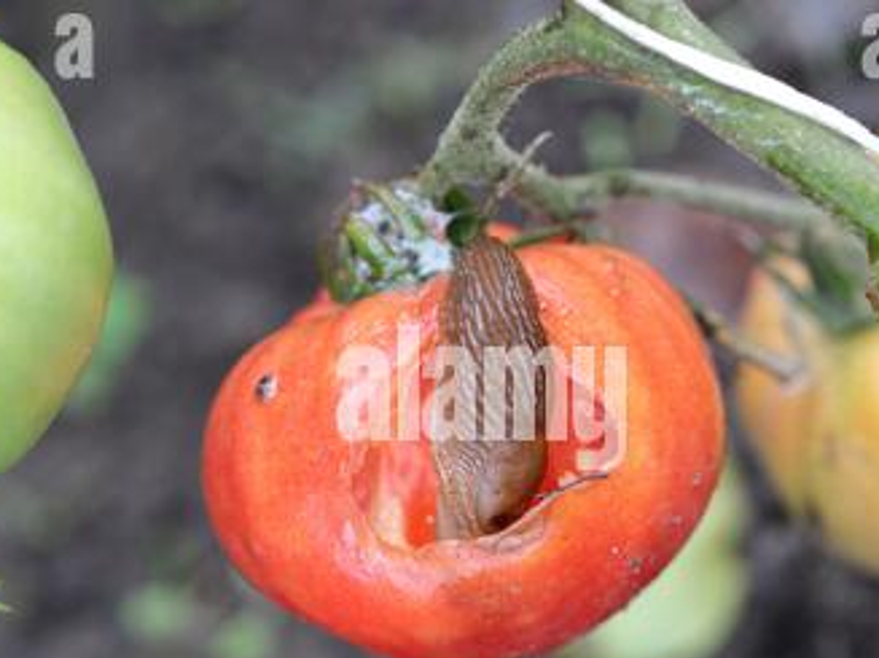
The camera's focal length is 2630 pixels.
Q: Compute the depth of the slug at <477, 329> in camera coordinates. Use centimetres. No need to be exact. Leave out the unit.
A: 39
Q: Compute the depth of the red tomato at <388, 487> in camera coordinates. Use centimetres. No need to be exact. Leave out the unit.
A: 40
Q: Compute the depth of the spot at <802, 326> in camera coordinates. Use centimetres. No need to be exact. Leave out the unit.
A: 50
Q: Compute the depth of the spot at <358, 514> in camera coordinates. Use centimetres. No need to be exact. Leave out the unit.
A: 40
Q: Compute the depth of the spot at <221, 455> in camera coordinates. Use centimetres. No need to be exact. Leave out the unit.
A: 42
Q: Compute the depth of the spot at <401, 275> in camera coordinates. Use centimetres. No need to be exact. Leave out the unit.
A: 41
